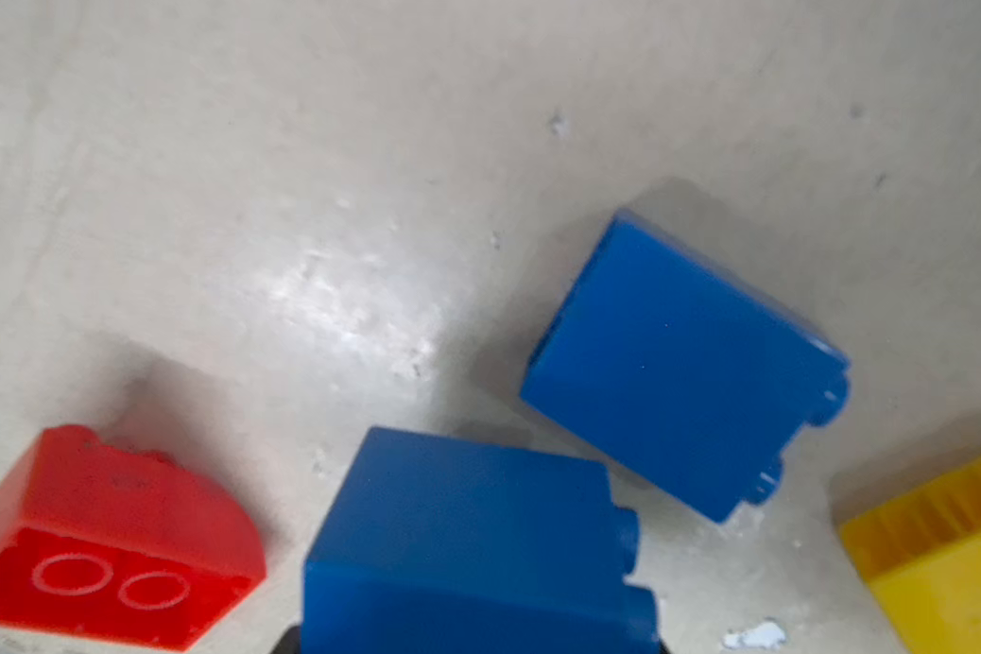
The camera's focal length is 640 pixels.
Scanning this photo from top to bottom, which do you reach first, the red lego located at 114,546 or the small blue lego located at 676,370?
The small blue lego.
Which way would a fan aimed from the small blue lego located at 676,370 at the red lego located at 114,546 push the air, right or left as seen by the camera?
Left.
If you stood in front of the camera, facing it, which way, left or right, would you turn your head to look straight at the red lego located at 114,546?
Right.
If this photo were flipped upside down, would the small blue lego located at 676,370 appear below the red lego located at 114,546?
Yes.
